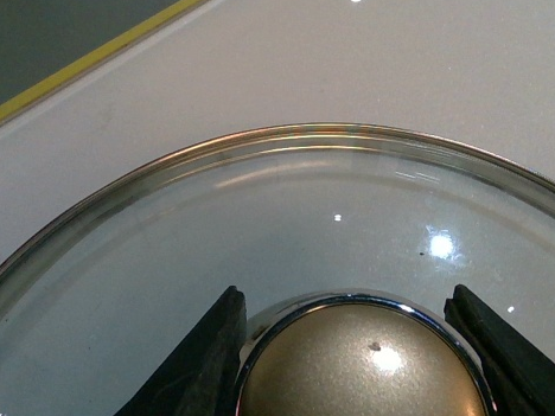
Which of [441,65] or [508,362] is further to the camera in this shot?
[441,65]

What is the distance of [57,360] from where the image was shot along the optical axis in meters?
0.16

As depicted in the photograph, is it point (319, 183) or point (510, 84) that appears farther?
point (510, 84)

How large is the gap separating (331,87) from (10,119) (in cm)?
16.1

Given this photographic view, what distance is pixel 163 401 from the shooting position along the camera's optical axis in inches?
2.64

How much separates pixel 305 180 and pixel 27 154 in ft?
0.42

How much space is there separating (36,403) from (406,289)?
5.01 inches

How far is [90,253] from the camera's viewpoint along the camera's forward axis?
174mm

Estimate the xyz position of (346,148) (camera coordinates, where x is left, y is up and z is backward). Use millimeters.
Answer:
(-29, 25, -199)

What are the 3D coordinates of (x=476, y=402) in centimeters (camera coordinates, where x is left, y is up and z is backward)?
(-3.2, -3.1, -7.4)

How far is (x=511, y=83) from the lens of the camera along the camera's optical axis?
223 mm

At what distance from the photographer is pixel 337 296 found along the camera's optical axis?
8.4 centimetres

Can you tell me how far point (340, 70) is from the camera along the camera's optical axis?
9.33 inches

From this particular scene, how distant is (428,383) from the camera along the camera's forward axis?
7.5 centimetres

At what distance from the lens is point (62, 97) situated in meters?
0.24

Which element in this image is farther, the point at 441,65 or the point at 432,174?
the point at 441,65

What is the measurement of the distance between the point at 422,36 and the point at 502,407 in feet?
0.73

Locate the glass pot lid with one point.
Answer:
(313, 209)
